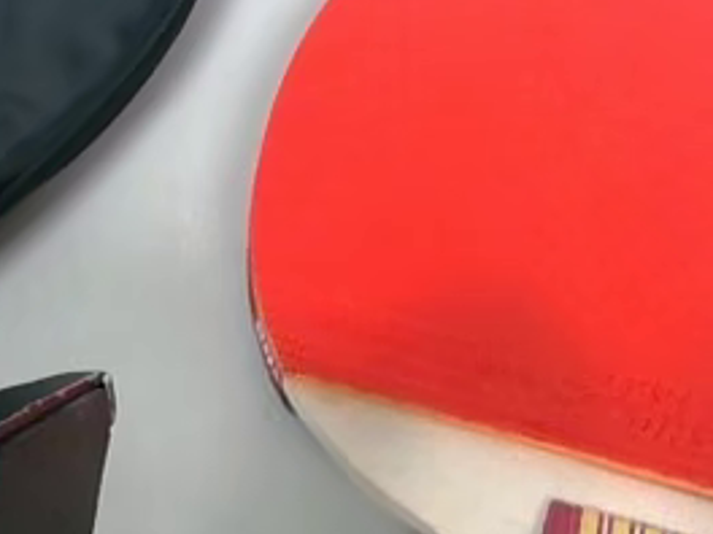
<question>Locate the table tennis paddle and estimate the distance from the camera (cm).</question>
<answer>(687, 222), 17.7 centimetres</answer>
